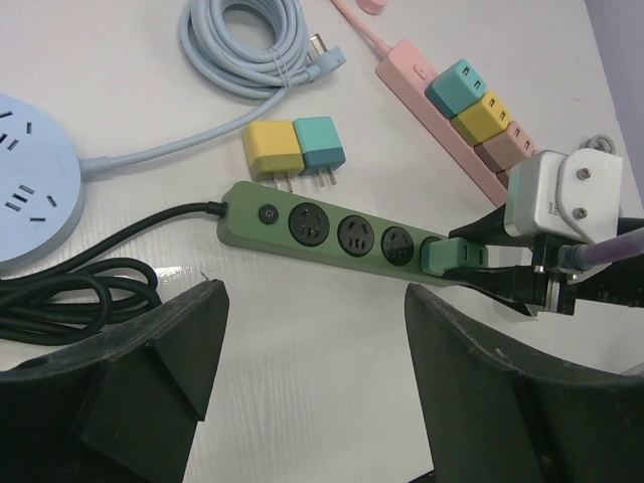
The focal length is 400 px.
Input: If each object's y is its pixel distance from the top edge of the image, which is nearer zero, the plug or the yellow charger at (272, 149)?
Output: the yellow charger
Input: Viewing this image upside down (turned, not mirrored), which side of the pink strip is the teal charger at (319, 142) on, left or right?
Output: right
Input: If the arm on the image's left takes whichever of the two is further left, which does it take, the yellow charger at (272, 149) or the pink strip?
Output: the yellow charger
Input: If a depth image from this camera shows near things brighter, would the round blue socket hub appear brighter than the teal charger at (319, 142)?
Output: yes
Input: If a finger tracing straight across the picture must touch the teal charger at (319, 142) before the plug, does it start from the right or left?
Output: left
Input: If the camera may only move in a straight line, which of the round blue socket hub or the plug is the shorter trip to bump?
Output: the round blue socket hub
